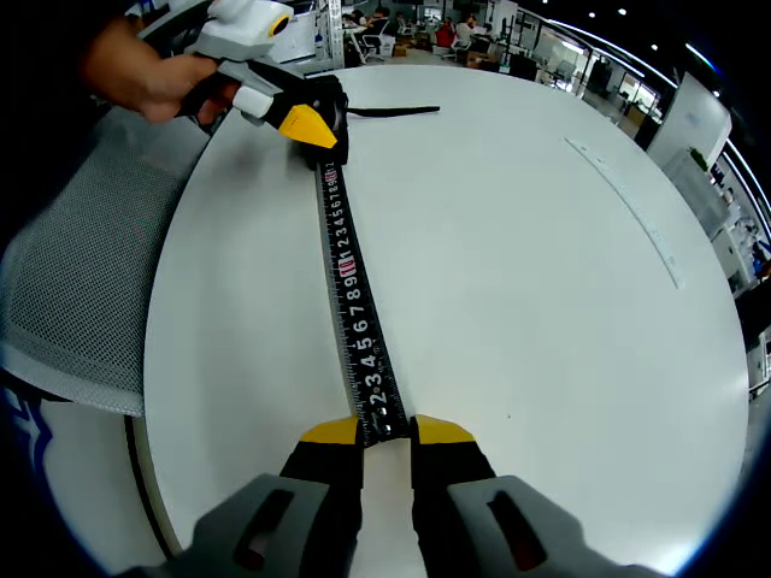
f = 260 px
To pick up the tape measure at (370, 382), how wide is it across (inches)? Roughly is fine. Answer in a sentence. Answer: The physical width of the tape measure at (370, 382) comes out to 1 in.
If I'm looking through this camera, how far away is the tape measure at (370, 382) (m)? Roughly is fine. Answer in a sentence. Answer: In camera coordinates, the tape measure at (370, 382) has a depth of 0.12 m.
